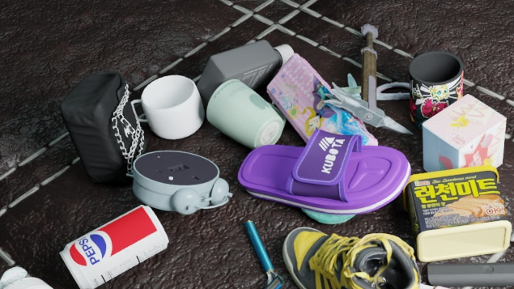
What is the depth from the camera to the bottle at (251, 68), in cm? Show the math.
Opposite edges: (198, 78), (293, 53)
Real size parallel to the image plane ≈ 16.4 cm
Apparent size = √((293 - 198)² + (78 - 53)²) = 98 px
Focal length ≈ 740 px
Distance from the camera = focal length × real size / apparent size = 740 × 16.4 / 98 = 123.8 cm
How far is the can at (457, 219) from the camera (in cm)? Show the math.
Opposite edges: (409, 218), (505, 205)
Real size parallel to the image plane ≈ 13.1 cm
Apparent size = √((505 - 409)² + (218 - 205)²) = 97 px
Distance from the camera = focal length × real size / apparent size = 740 × 13.1 / 97 = 99.9 cm
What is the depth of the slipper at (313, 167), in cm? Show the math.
Opposite edges: (244, 159), (405, 184)
Real size parallel to the image plane ≈ 22.8 cm
Apparent size = √((405 - 244)² + (184 - 159)²) = 163 px
Distance from the camera = focal length × real size / apparent size = 740 × 22.8 / 163 = 103.5 cm
